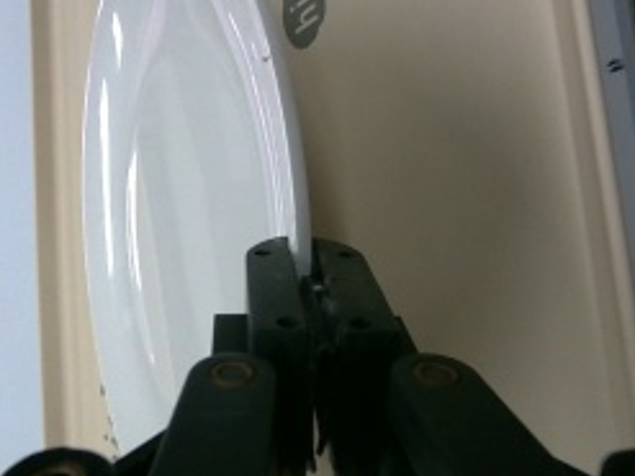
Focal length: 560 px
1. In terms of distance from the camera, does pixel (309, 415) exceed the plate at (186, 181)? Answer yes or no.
no
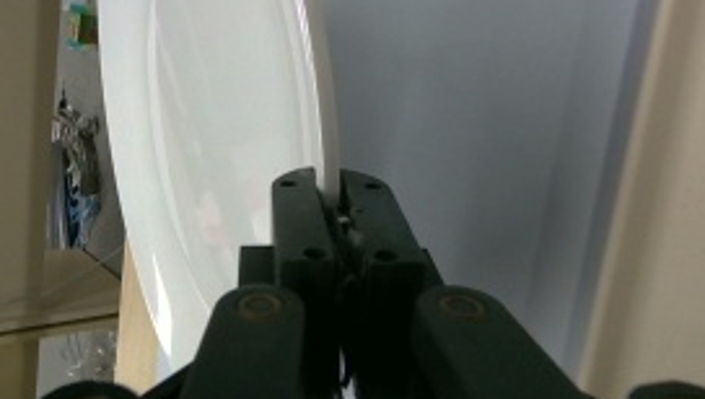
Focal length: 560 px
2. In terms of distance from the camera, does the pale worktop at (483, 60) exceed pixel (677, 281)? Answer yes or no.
yes
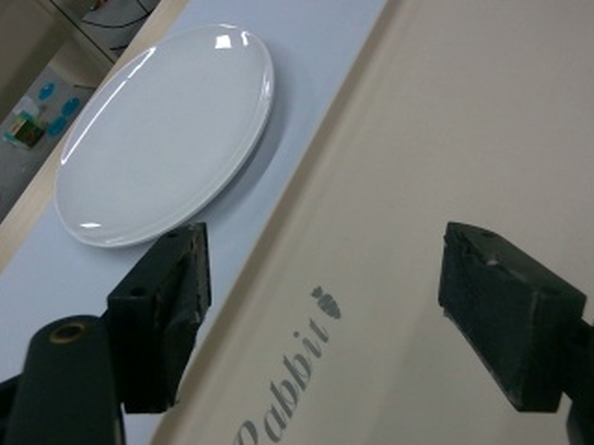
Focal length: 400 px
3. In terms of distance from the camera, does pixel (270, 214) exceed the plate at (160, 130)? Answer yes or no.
no
